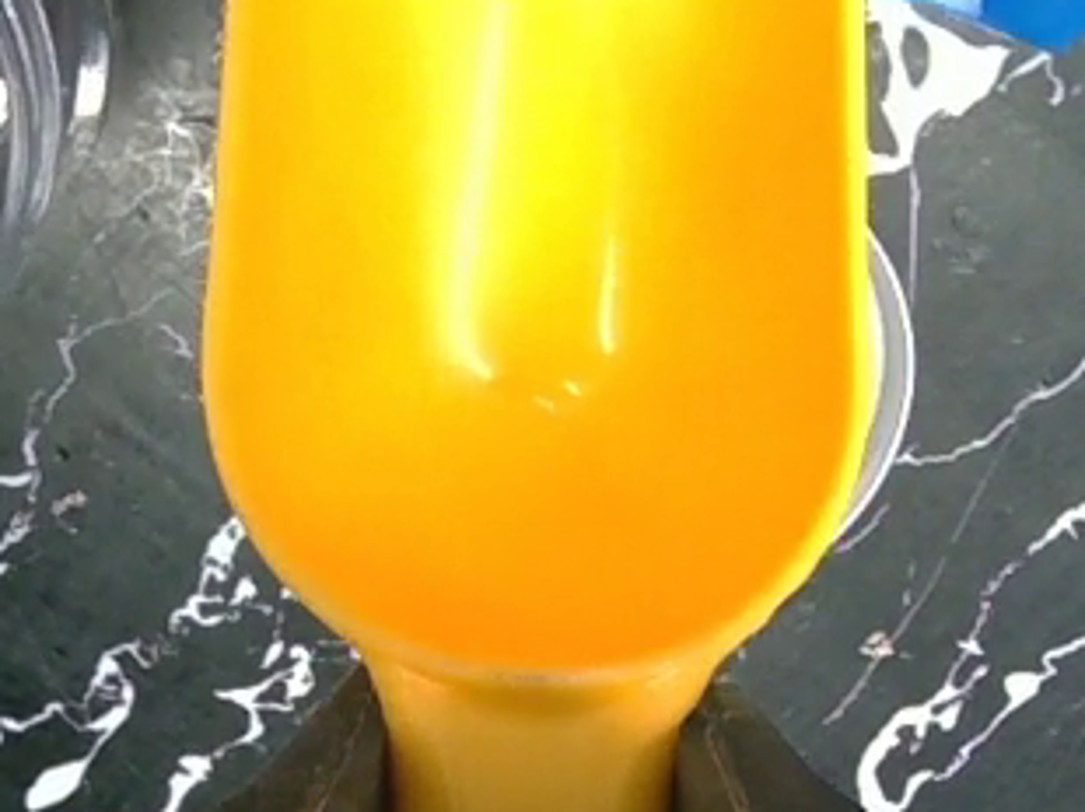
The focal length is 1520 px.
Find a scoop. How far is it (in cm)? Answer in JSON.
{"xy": [537, 337], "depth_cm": 13.2}
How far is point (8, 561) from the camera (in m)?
0.271
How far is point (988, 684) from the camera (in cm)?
30.0
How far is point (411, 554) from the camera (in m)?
0.122
